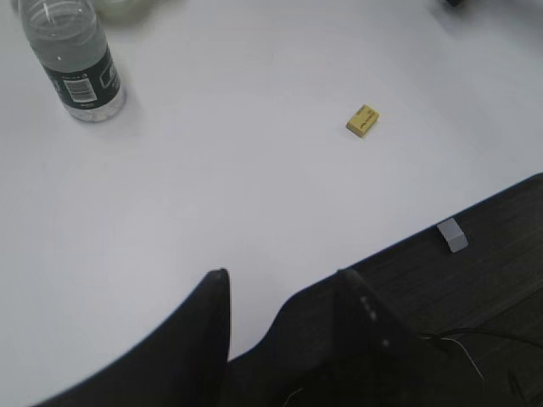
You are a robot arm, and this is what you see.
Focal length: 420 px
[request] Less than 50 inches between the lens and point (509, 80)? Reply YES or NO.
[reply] YES
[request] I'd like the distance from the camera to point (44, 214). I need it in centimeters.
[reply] Approximately 38.0 centimeters.
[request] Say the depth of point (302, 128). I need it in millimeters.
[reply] Roughly 450 millimeters.
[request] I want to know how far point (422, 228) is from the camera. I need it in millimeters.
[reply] Its depth is about 410 millimeters.
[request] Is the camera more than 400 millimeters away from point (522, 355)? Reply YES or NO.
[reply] YES
